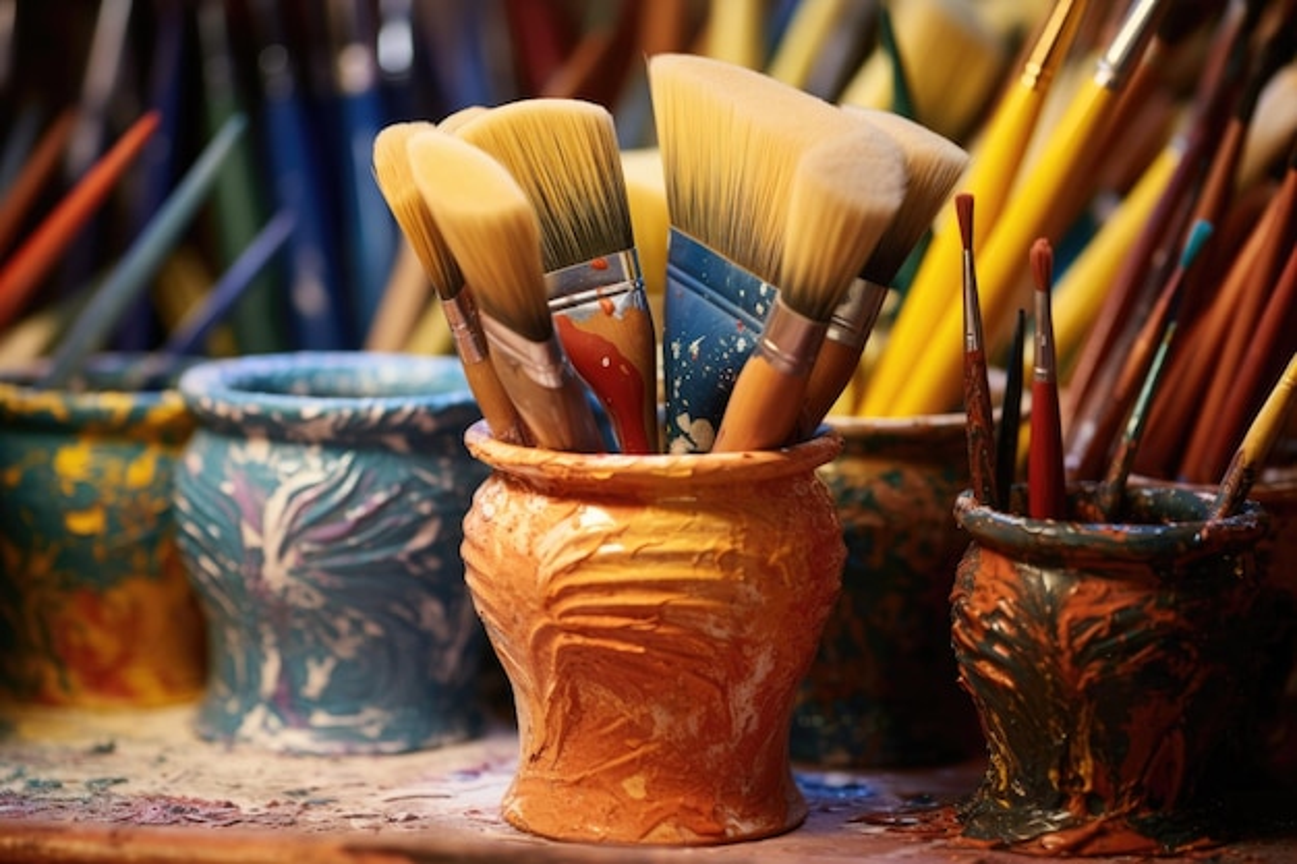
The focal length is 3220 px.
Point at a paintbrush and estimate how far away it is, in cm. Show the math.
Position in the image: (724, 220)
Opposite edges: (695, 448), (740, 67)
Span in the image = sqrt((740 - 695)**2 + (448 - 67)**2) = 384 px
True span ~ 11.7 cm
Distance = focal length * true span / span in the image = 3220 * 11.7 / 384 = 98.1 cm
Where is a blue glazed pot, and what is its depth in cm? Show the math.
Position in the image: (334, 552)
Opposite edges: (313, 353), (351, 751)
Span in the image = sqrt((351 - 313)**2 + (751 - 353)**2) = 400 px
True span ~ 14.0 cm
Distance = focal length * true span / span in the image = 3220 * 14.0 / 400 = 112.7 cm
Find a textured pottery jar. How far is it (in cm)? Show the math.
Position in the image: (651, 632)
Opposite edges: (647, 458), (668, 844)
Span in the image = sqrt((668 - 647)**2 + (844 - 458)**2) = 387 px
True span ~ 11.8 cm
Distance = focal length * true span / span in the image = 3220 * 11.8 / 387 = 98.2 cm
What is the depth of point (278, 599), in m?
1.128
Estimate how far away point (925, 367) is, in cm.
110.2
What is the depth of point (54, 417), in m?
1.180
